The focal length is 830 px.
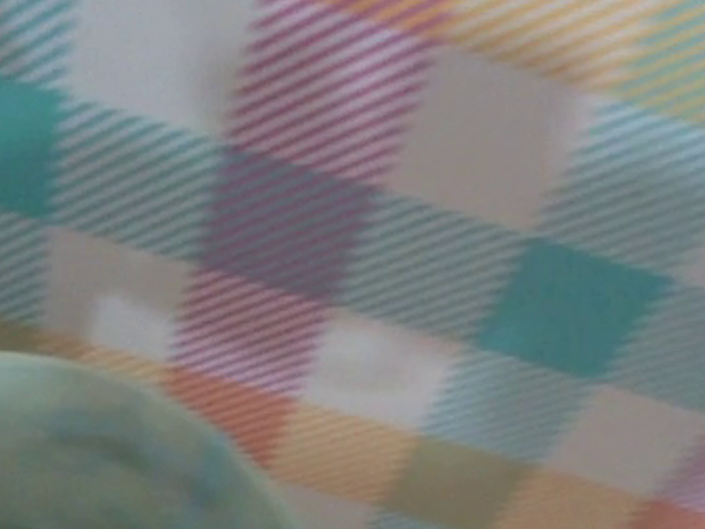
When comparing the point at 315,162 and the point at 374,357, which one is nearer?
the point at 315,162

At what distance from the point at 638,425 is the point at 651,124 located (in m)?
0.219

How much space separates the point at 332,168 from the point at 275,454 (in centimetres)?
23.8

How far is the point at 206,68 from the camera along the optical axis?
41.5 centimetres

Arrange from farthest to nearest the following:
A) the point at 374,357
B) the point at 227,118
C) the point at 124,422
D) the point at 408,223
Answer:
the point at 374,357
the point at 408,223
the point at 227,118
the point at 124,422

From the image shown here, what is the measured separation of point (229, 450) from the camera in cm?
33.5

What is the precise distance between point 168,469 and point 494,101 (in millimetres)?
236

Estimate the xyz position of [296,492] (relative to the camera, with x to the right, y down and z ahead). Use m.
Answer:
(-0.042, 0.170, 0.609)

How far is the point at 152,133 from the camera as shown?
0.438m

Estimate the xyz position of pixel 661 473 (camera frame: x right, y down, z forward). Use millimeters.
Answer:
(212, 144, 573)

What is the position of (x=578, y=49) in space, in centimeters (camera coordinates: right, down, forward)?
(10.7, -10.2, 39.9)

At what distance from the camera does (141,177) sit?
45.5 cm

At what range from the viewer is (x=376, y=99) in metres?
0.420

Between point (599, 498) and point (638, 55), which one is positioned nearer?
point (638, 55)

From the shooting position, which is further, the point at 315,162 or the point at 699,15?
the point at 315,162

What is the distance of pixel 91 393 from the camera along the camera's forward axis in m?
0.348

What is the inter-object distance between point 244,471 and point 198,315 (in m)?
0.197

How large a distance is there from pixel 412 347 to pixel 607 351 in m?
0.119

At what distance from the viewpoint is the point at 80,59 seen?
1.362 ft

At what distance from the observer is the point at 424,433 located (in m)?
0.564

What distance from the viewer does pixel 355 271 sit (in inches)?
19.15

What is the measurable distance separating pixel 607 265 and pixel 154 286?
267 millimetres

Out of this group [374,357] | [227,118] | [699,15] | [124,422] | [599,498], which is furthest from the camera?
[599,498]
